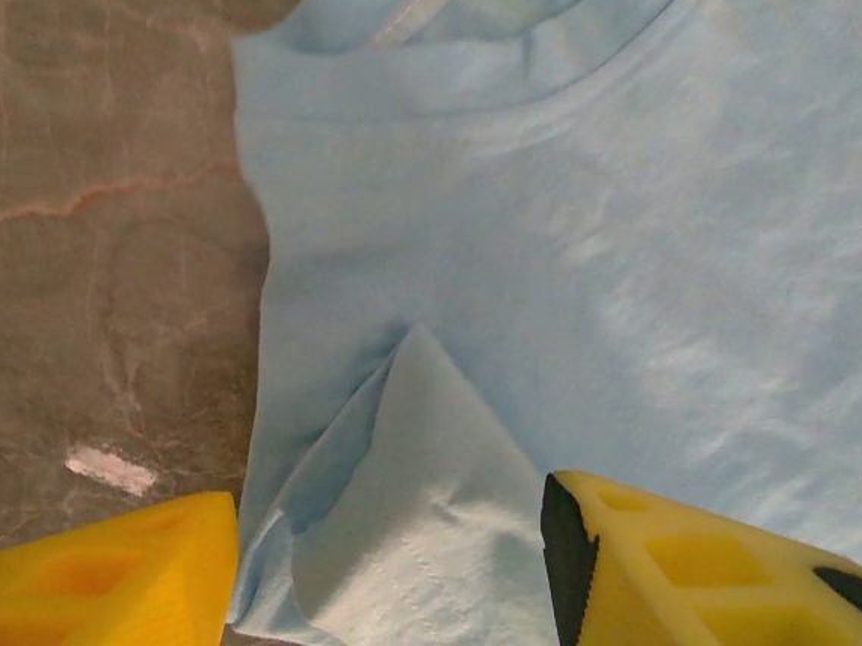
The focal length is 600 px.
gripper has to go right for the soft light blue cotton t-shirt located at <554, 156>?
Yes.
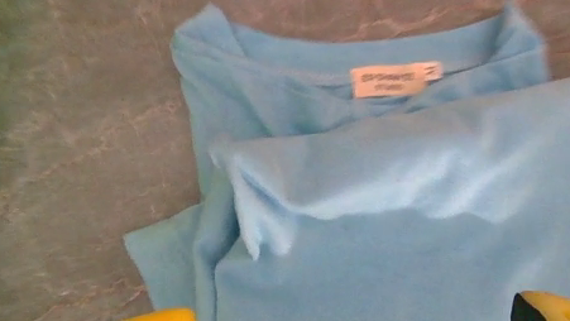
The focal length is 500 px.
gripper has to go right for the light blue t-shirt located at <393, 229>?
Yes.
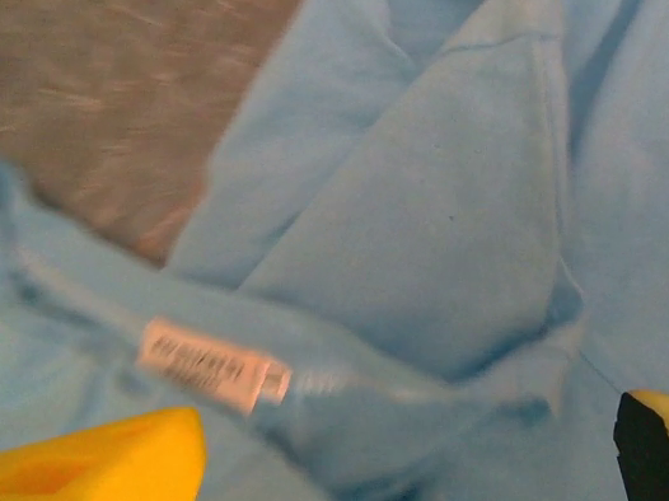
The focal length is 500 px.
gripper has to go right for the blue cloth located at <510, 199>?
Yes.
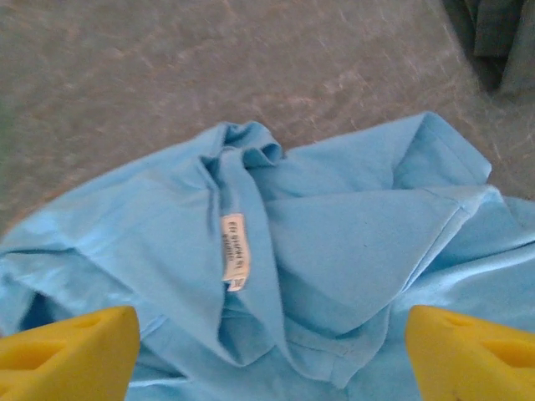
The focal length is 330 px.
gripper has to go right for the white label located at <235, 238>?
No.
